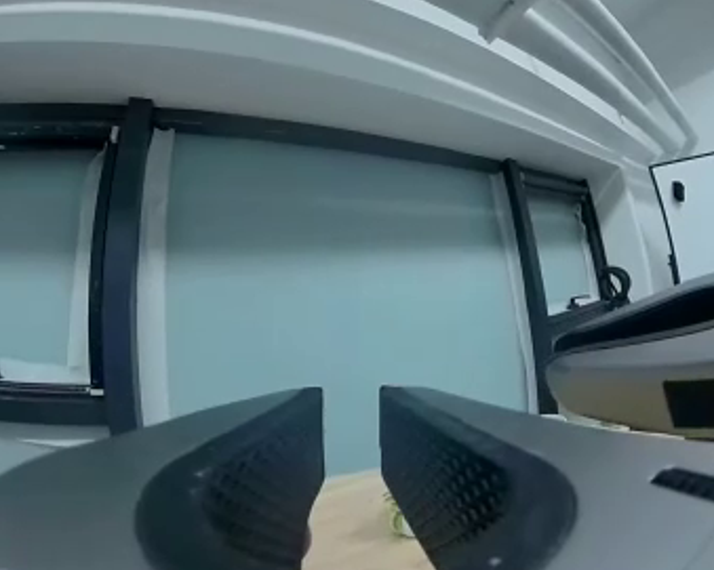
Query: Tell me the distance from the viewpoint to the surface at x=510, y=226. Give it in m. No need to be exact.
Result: 1.47 m
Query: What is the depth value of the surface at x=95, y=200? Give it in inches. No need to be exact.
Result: 30 in
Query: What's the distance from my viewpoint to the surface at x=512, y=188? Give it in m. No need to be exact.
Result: 1.44 m
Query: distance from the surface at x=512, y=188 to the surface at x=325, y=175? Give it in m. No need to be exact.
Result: 0.97 m
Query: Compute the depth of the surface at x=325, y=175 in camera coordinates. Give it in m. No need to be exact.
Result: 1.10 m
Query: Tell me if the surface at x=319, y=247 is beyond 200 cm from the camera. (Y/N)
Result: N
